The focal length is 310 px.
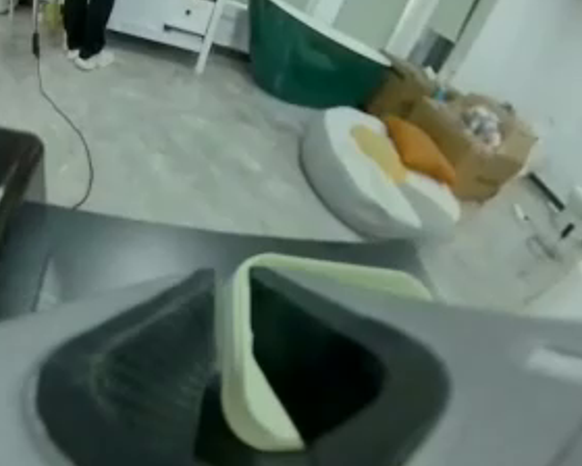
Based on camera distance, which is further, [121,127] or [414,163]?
[414,163]

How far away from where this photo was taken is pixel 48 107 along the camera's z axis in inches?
41.87

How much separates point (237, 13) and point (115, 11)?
37.35 inches

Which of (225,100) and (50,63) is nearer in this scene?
(50,63)

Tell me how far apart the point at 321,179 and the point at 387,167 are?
1.145ft

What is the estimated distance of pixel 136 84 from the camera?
57.09 inches

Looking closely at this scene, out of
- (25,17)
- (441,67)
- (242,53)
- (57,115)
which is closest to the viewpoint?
(57,115)

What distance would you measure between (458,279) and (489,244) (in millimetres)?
614

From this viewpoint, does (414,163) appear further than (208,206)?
Yes

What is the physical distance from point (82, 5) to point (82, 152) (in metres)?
0.885

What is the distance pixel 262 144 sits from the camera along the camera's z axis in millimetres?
1646

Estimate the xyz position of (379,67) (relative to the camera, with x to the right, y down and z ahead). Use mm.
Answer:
(690, -1137, 2079)

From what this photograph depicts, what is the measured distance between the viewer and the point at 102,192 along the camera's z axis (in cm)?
101.9

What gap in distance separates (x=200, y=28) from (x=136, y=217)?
1.339m

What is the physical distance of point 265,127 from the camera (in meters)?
1.767

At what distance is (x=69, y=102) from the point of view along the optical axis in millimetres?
1140

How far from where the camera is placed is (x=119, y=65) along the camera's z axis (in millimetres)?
1475

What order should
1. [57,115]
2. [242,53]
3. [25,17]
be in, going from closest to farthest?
[57,115]
[25,17]
[242,53]

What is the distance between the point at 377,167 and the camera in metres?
1.526

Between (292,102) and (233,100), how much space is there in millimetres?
514

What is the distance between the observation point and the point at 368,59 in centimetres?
197.5

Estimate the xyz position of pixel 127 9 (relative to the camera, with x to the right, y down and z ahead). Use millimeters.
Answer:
(-957, -1292, 1368)

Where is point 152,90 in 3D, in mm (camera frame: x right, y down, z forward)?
(-754, -755, 1487)
